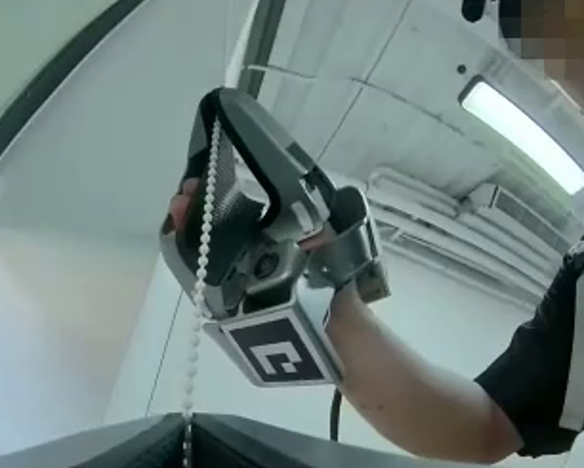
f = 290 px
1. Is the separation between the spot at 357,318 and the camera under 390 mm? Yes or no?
yes
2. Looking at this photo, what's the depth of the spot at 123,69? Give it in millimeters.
360 mm
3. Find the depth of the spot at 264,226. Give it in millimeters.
208 mm
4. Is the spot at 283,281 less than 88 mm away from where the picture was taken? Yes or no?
no
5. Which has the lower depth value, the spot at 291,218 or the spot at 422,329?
the spot at 291,218
